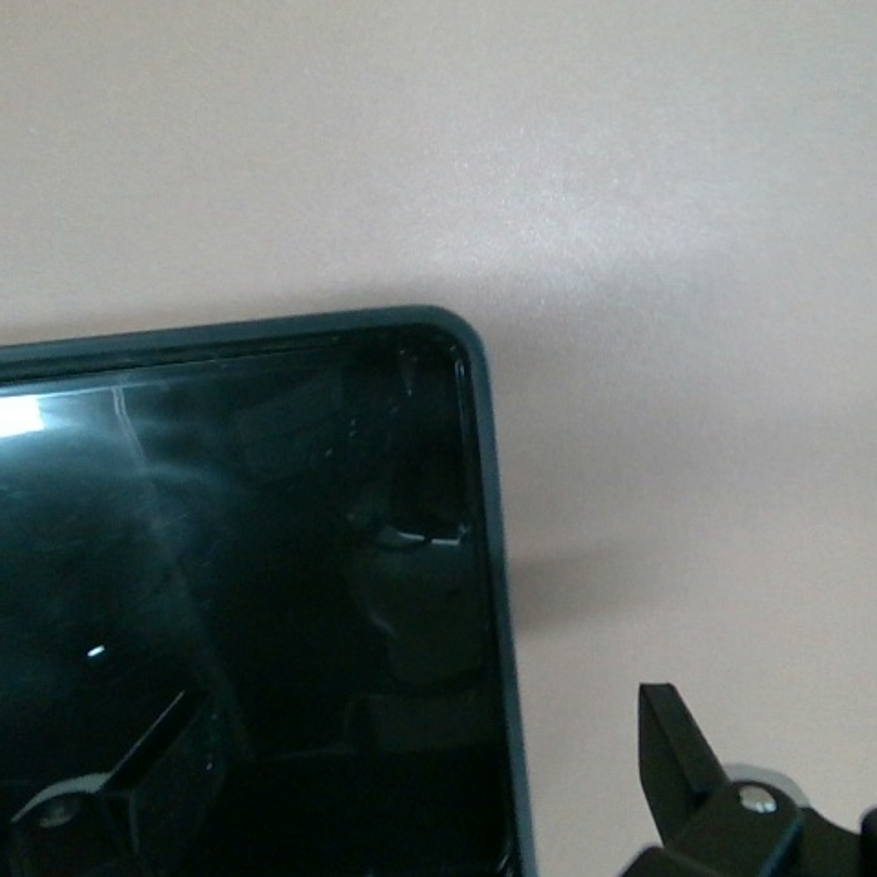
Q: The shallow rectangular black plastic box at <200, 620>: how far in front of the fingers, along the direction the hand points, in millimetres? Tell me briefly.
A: 97 mm or so.
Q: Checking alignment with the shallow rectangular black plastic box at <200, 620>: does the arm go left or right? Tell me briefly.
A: Hmm, left.
